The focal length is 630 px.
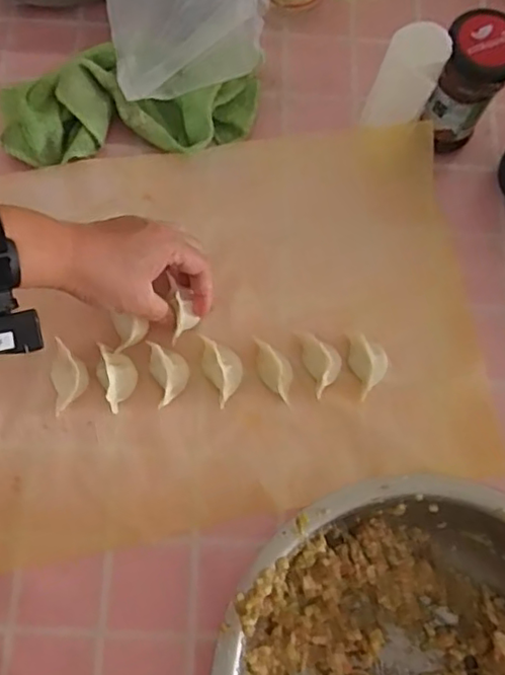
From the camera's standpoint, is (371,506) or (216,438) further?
(216,438)

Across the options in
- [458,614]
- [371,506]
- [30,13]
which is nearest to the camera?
[371,506]

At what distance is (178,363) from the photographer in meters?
0.513

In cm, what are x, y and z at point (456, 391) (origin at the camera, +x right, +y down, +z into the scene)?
(17.4, 4.7, 54.4)

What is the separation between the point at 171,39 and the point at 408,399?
374 mm

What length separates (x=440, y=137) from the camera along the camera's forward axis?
59.2cm

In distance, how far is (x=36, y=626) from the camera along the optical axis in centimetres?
46.1

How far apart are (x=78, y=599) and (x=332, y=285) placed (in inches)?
13.13

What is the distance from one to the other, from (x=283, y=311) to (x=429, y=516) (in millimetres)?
207

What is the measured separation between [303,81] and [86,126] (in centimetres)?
21.7

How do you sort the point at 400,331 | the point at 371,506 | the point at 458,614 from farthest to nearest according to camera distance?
the point at 400,331
the point at 458,614
the point at 371,506

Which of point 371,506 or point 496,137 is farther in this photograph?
point 496,137

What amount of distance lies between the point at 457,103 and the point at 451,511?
0.343m

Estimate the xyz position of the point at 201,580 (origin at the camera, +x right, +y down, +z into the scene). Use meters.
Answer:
(-0.040, 0.190, 0.480)

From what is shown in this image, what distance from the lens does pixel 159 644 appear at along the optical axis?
0.464 meters

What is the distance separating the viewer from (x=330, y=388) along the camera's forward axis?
0.530m

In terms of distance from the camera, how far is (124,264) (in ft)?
1.487

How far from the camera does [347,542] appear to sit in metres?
0.468

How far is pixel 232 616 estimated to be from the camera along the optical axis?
15.64 inches

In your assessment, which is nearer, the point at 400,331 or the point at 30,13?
the point at 400,331

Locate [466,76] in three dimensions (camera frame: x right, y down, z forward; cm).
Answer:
(17.4, -21.2, 53.4)

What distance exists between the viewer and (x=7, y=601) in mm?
463

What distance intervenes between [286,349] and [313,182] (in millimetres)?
156
